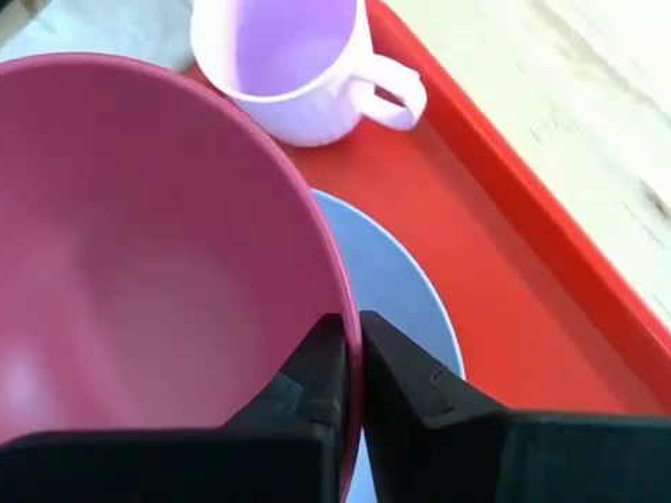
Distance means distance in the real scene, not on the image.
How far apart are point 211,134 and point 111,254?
0.067 meters

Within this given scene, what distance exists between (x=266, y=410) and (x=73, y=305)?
12.3cm

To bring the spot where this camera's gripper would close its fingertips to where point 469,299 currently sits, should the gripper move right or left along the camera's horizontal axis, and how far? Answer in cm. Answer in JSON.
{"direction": "right", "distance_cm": 7.5}

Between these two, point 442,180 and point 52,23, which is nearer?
point 442,180

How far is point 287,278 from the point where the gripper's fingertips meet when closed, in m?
0.026

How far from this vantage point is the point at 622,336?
0.815 feet

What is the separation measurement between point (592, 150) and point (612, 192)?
0.027m

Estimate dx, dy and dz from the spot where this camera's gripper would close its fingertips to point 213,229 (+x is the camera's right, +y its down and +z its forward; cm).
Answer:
(-4.1, -2.6, 2.8)

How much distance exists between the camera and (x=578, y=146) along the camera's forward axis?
271 millimetres

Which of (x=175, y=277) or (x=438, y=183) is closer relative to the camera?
(x=175, y=277)

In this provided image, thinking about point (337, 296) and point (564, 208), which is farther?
point (564, 208)

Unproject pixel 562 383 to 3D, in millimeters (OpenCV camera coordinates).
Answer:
(126, 74, 260)

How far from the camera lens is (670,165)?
0.262 meters

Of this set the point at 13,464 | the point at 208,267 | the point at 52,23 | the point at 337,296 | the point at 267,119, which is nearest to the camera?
the point at 13,464

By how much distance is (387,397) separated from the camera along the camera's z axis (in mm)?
73

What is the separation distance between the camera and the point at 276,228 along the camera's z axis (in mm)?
120

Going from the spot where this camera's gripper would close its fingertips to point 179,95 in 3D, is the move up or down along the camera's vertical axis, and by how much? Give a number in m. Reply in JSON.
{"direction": "up", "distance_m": 0.056}

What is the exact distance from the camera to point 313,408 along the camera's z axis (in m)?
0.061

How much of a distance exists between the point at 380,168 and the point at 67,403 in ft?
0.695

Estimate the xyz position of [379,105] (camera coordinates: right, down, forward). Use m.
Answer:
(0.025, -0.084, 0.264)

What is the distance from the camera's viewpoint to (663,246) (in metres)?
0.259

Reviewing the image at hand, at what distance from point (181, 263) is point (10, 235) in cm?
5.5

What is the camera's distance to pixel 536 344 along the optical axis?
26.4 cm

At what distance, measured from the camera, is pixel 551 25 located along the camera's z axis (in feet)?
0.919

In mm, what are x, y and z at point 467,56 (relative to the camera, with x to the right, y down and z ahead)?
(82, -122, 288)

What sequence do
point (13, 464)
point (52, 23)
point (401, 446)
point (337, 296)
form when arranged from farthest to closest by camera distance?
1. point (52, 23)
2. point (337, 296)
3. point (401, 446)
4. point (13, 464)

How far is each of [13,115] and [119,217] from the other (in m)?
0.041
